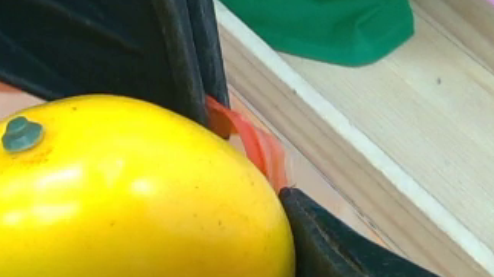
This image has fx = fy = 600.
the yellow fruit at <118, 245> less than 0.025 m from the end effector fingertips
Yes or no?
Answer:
No
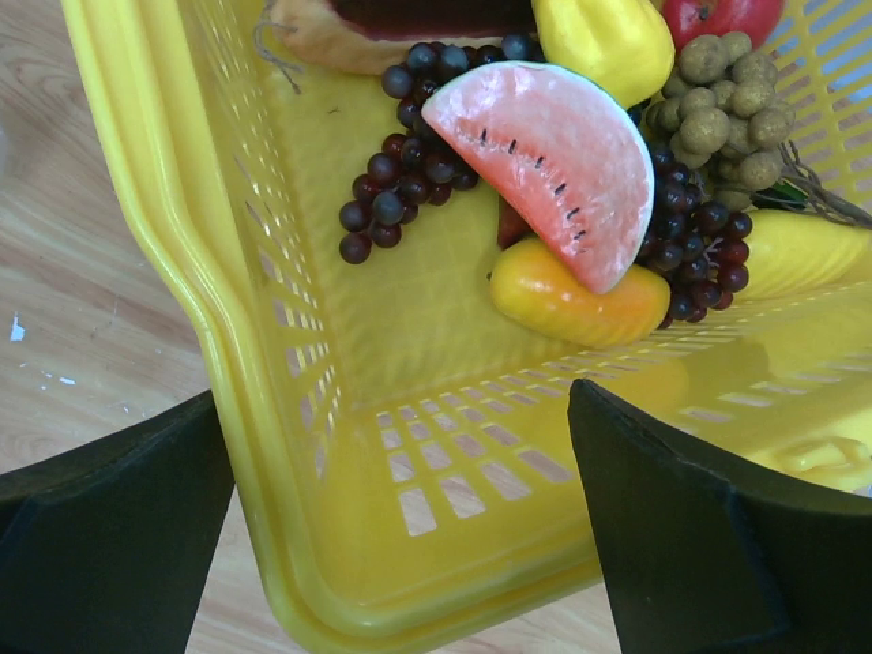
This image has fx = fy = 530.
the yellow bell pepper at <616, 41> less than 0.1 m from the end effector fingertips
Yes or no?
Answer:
No
